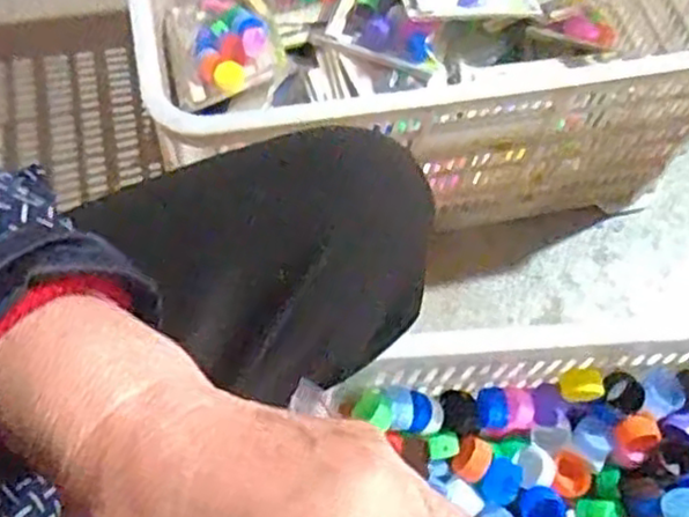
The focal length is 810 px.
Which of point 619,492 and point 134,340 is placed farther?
point 619,492

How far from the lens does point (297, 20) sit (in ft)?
3.14

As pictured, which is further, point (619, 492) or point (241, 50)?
point (241, 50)

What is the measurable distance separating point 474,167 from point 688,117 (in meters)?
0.22

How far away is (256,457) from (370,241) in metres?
0.26

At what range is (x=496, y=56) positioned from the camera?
0.90m

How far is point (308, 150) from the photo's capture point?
479mm

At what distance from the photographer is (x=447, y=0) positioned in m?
0.86

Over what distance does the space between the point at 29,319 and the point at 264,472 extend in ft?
0.31

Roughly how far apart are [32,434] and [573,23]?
2.767 feet

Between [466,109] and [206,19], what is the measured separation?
1.354ft

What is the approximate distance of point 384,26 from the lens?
34.69 inches

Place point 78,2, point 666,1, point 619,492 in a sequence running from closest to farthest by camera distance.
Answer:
point 619,492, point 666,1, point 78,2

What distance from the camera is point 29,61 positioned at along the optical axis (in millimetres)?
1008

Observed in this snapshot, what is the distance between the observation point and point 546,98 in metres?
0.69

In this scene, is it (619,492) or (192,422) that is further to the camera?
(619,492)

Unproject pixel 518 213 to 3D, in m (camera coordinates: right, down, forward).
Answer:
(0.205, -0.055, 0.942)

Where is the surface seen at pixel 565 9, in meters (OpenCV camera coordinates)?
(0.254, -0.285, 0.895)

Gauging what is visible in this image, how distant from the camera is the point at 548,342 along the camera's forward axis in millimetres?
575

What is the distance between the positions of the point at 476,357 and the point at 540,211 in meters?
0.41

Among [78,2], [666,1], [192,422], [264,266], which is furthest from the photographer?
[78,2]

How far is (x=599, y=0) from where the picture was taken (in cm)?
93.3

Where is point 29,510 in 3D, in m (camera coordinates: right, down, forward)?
(-0.139, 0.110, 0.371)
